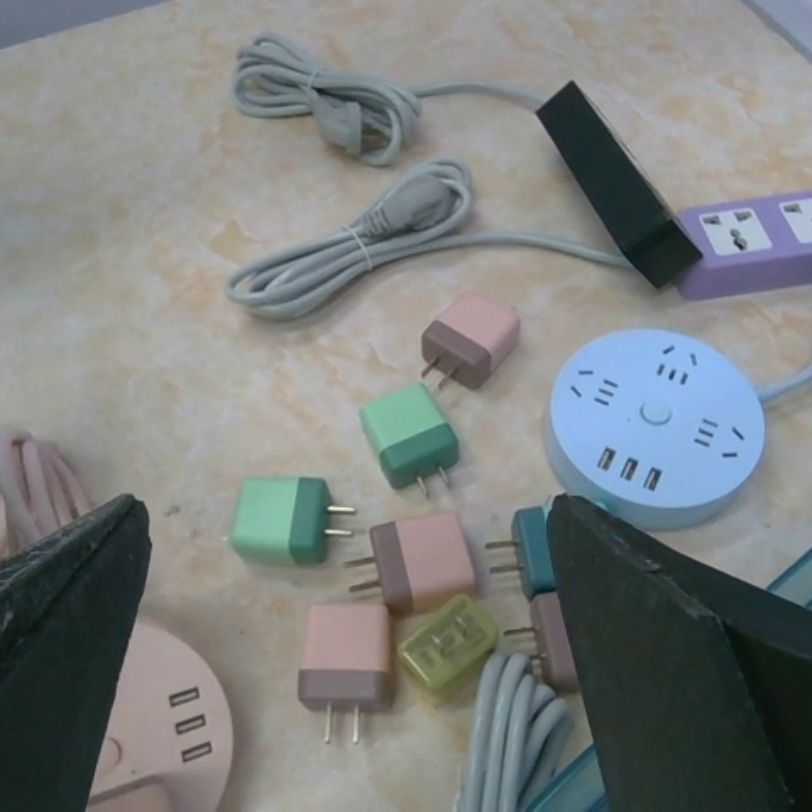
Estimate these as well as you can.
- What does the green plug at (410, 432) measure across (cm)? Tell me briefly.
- The green plug at (410, 432) is roughly 4.0 cm across.
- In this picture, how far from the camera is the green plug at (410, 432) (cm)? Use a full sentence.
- The camera is separated from the green plug at (410, 432) by 38.8 cm.
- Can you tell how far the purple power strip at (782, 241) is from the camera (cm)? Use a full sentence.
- From the viewpoint of this photo, the purple power strip at (782, 241) is 42.7 cm away.
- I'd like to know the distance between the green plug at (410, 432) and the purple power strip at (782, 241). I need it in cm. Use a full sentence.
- The distance separating the green plug at (410, 432) and the purple power strip at (782, 241) is roughly 25.1 cm.
